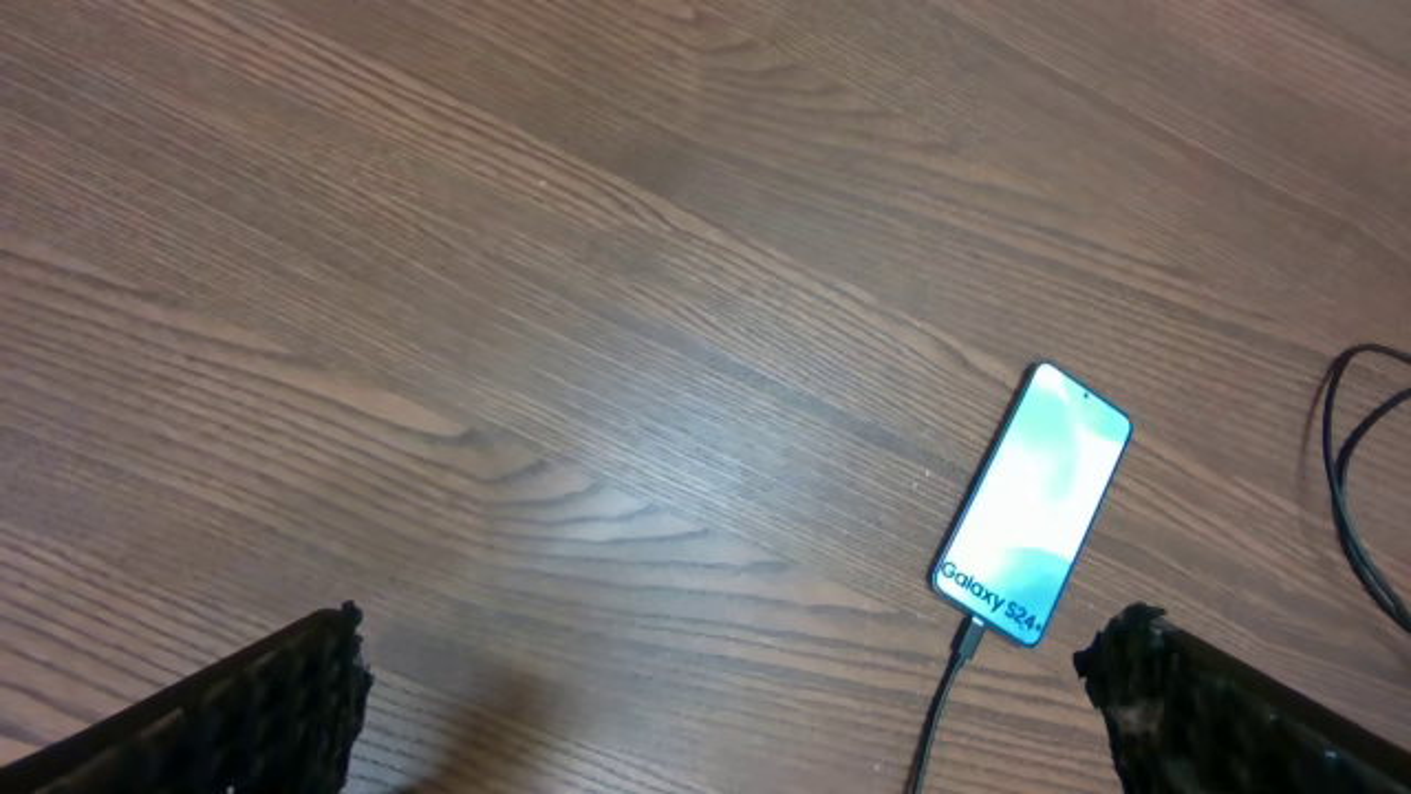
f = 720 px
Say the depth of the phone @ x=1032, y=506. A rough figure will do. It's about 42 cm away.
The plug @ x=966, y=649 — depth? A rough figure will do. Roughly 40 cm from the viewpoint.
